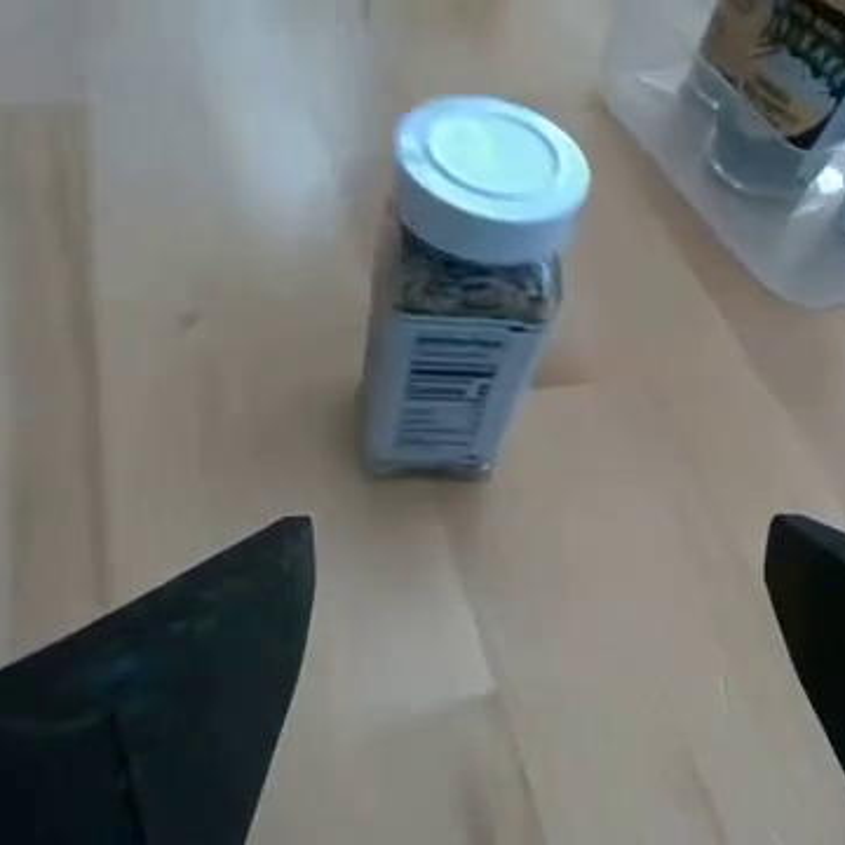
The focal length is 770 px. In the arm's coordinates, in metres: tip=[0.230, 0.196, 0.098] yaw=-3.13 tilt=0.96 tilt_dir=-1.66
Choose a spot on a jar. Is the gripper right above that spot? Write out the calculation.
Jar: pixel (494, 167)
Going straight down, the gripper lands at: (462, 738)
Error right in the image ≈ -0.008 m (measured in the arm's xy plane; from this camera angle, the point appears right of the landing spot)
Error up in the image ≈ 0.097 m
Image right, in the arm's axes = (cos(yaw), sin(yaw)) = (cos(-3.13), sin(-3.13)) = (-1.000, -0.012)
Image up, in the arm's axes = (-sin(yaw), cos(yaw)) = (0.012, -1.000)
Move = error right × image right + error up × image up = -0.008 × (-1.000, -0.012) + 0.097 × (0.012, -1.000) = (0.009, -0.097) m
Target = tip + move = (0.230, 0.196) + (0.009, -0.097) = (0.239, 0.099) m
Distance to move = √(0.009² + (-0.097)²) = 0.097 m
Lined up (within 0.02 m)? 0.097 ≥ 0.02, so no
